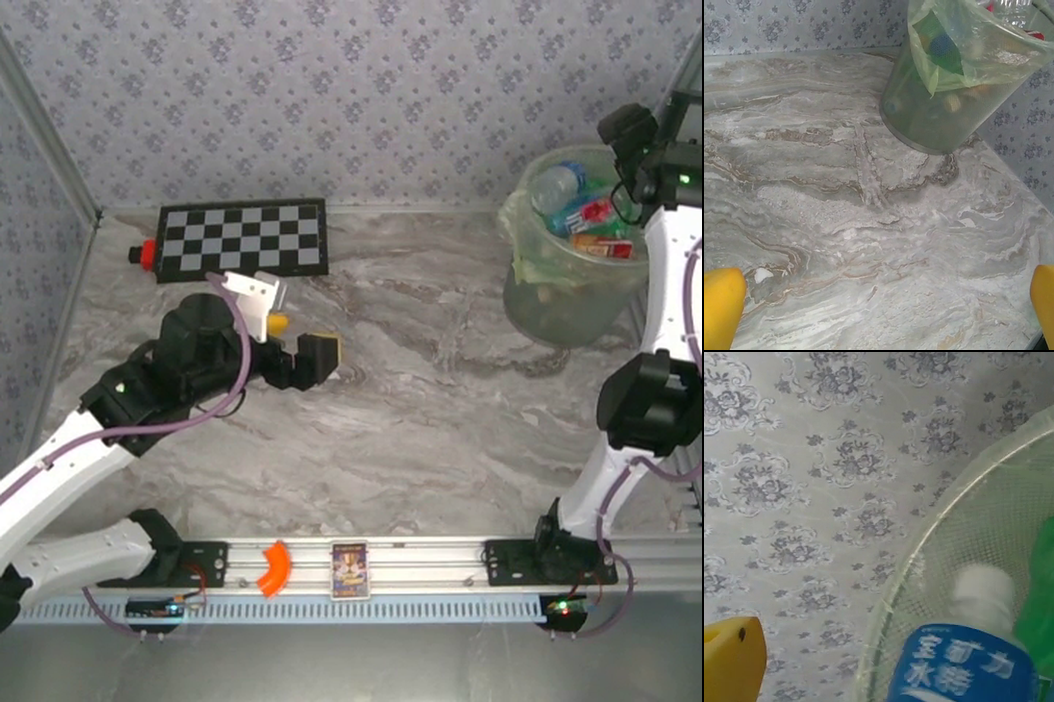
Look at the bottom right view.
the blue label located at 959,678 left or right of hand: Right.
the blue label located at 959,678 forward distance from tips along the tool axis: 4 centimetres.
